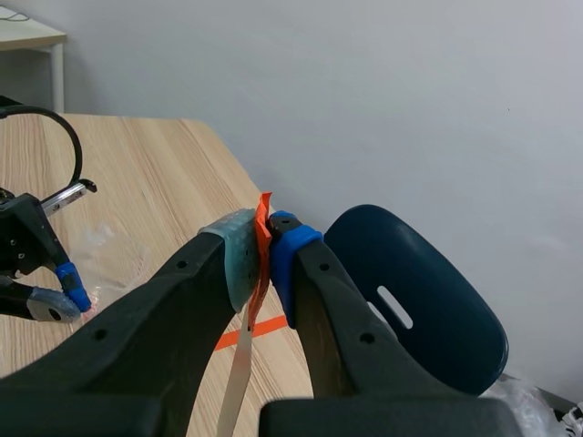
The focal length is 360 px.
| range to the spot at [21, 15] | 1.20 m |
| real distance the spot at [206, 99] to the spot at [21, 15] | 0.70 m |
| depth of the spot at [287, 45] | 1.06 m |
